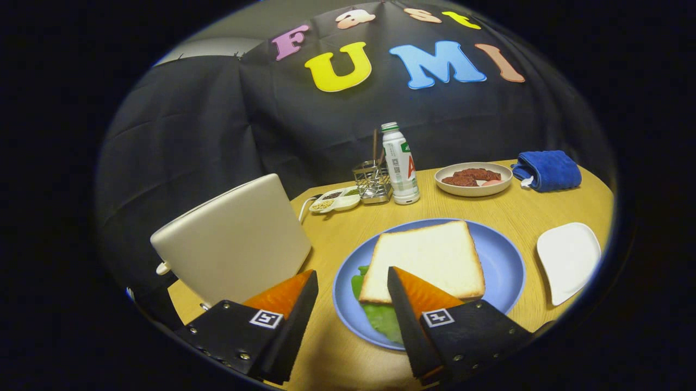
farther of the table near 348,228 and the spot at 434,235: the table near 348,228
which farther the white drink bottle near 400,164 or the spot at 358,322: the white drink bottle near 400,164
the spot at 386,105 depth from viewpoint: 62.8 centimeters
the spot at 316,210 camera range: 50.2 centimeters
